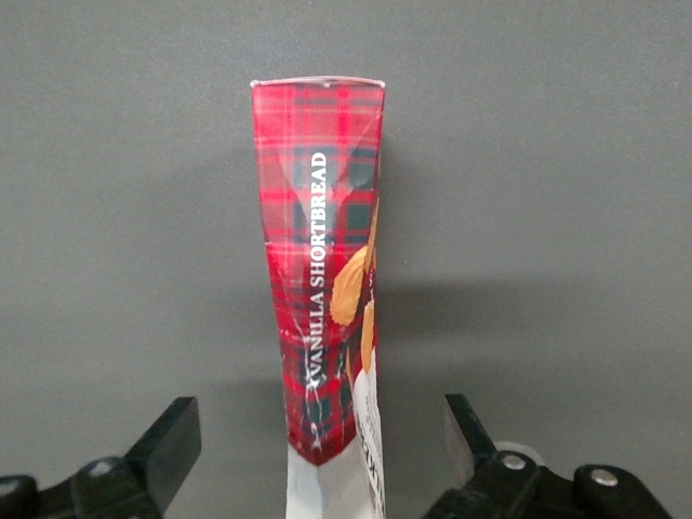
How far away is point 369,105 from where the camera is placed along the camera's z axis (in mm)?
128

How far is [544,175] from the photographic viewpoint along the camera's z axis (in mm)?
233

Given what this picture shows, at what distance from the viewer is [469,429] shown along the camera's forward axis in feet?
0.393

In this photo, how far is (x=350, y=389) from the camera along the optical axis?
14.8cm

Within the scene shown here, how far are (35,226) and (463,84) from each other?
25.0 cm

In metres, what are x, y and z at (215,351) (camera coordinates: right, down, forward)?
(-0.080, 0.052, 0.250)

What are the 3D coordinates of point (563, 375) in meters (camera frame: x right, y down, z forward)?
(0.131, 0.067, 0.254)

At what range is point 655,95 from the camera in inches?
8.88

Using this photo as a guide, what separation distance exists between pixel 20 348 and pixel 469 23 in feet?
1.035

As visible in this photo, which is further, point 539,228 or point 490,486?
point 539,228

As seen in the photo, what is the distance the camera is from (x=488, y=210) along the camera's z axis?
0.236 m

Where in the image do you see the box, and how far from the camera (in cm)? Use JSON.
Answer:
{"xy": [324, 249], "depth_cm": 13.1}

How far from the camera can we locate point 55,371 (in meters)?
0.251

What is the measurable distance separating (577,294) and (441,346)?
85mm

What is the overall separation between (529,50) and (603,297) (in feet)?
0.479

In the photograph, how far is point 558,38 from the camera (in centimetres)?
22.0

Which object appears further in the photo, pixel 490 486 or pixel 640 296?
pixel 640 296

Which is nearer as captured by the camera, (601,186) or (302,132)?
(302,132)
